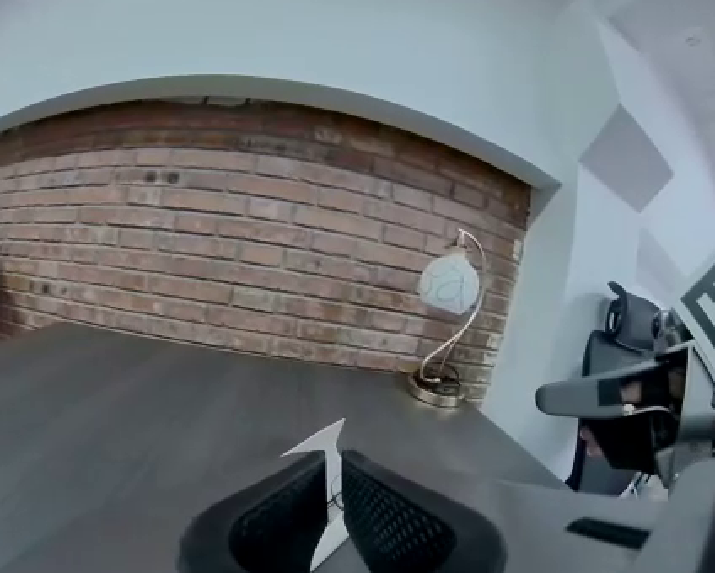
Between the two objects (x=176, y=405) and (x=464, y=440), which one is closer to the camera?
(x=176, y=405)

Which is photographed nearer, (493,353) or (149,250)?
(149,250)

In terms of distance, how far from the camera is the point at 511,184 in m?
0.765

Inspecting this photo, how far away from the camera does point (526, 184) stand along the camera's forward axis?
0.777 metres

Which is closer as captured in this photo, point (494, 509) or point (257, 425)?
point (494, 509)

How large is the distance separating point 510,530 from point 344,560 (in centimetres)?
20.5

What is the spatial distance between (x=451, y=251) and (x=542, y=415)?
0.514 m

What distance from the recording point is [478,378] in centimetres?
77.5

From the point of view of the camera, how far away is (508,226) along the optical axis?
2.520ft

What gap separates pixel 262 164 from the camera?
24.44 inches

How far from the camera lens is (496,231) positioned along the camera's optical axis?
2.491ft

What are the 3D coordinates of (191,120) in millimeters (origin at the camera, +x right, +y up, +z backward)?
(-439, 475, -575)

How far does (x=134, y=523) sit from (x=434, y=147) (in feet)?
3.123

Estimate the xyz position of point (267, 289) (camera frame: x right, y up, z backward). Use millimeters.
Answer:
(-232, -3, -635)

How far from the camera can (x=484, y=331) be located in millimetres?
769

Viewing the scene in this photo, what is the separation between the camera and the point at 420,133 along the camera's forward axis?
639 mm

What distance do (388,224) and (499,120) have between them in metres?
0.416
